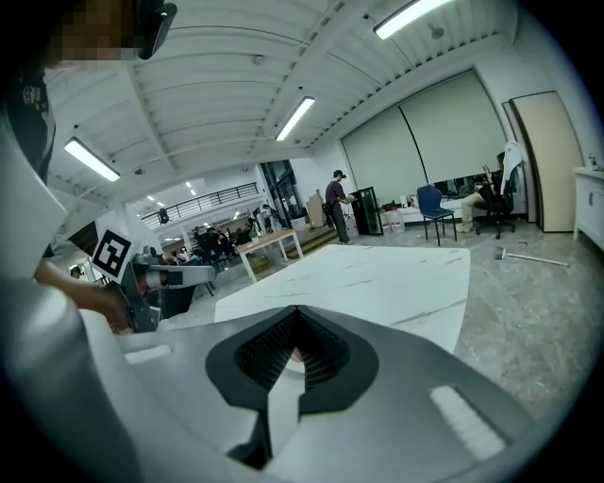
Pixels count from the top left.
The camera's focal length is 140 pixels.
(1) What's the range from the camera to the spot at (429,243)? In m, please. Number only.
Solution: 1.73
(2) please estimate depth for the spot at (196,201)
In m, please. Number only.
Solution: 3.81
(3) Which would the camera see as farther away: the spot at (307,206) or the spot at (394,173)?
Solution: spot at (307,206)
